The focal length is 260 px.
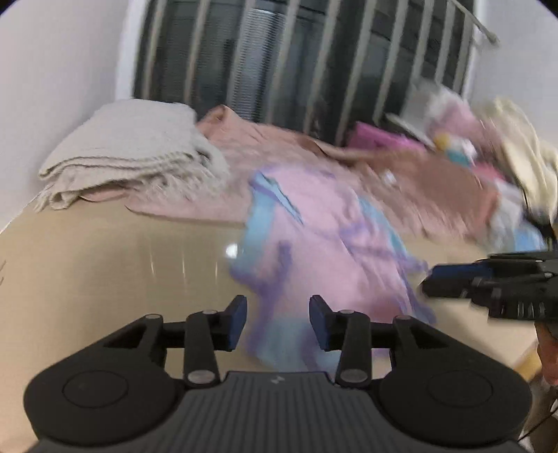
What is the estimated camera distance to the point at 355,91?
0.803 meters

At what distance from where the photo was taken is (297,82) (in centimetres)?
76.4

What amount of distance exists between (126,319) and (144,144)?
29.2 centimetres

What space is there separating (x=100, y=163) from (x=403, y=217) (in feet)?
1.757

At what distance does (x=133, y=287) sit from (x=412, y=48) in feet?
3.782

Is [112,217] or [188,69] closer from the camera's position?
[112,217]

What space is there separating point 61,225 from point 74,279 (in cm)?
13.2

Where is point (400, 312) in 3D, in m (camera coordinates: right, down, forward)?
(0.131, 0.081, 0.251)

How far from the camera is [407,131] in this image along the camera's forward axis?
2.432ft

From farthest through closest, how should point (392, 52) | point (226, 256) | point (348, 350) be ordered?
point (392, 52) > point (226, 256) > point (348, 350)

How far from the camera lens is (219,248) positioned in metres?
0.305

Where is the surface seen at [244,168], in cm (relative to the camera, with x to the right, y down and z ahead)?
(-7.3, -14.7, 54.8)

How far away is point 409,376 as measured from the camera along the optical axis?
0.177 feet

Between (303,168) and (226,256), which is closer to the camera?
(226,256)

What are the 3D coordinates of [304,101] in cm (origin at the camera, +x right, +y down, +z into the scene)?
(8.8, -46.0, 80.1)

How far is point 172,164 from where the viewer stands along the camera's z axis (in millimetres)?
369

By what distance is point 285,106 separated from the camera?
805 millimetres

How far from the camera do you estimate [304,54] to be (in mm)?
715

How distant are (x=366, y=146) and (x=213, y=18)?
25.75 inches

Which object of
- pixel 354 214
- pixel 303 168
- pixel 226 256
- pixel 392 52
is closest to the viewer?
pixel 226 256

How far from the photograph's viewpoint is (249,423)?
0.142 feet

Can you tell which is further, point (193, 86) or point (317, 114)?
point (317, 114)

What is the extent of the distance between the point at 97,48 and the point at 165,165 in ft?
1.613
